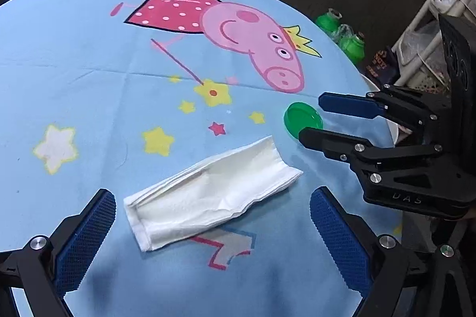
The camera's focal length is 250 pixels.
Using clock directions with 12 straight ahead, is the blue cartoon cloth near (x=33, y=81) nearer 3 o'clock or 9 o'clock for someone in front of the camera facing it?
3 o'clock.

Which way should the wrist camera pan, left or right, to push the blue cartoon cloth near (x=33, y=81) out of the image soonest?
Right.

